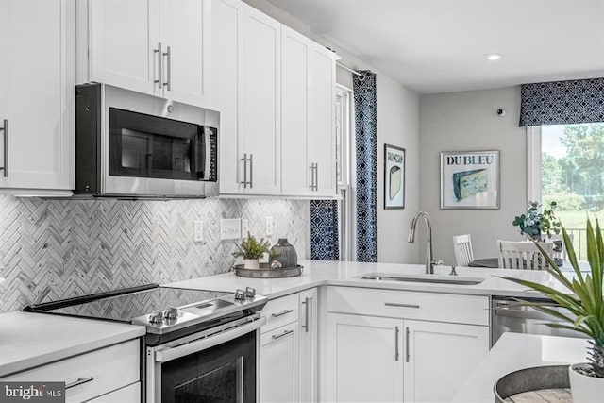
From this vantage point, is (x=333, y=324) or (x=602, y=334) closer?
(x=602, y=334)

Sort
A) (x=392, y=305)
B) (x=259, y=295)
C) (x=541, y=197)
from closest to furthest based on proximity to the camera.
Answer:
(x=259, y=295) < (x=392, y=305) < (x=541, y=197)

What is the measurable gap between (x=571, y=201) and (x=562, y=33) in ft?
7.99

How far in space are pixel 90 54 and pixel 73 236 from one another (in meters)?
0.78

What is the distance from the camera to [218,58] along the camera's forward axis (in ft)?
9.29

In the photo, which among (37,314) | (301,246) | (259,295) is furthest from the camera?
(301,246)

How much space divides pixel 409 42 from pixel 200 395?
365 centimetres

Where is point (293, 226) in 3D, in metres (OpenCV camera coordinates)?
(-0.06, 0.18, 4.14)

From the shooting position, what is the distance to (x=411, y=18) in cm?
424

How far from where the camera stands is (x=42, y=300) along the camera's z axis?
2.26 metres

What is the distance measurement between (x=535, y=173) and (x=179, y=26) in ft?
17.0

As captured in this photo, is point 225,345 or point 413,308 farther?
point 413,308

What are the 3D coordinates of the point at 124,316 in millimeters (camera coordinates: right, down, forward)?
(-632, 409, 2061)

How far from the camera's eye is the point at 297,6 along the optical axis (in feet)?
12.9

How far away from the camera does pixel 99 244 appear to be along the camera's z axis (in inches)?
99.4

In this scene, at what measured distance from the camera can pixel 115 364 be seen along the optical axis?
1822 millimetres

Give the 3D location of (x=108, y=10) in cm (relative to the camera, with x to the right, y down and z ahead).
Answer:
(-70, -69, 211)

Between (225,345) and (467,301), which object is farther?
(467,301)

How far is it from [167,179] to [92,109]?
1.41 feet

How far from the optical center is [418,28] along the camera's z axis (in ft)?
14.7

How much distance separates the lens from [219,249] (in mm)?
3348

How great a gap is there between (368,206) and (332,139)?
4.36 feet

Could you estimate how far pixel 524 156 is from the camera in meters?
6.58
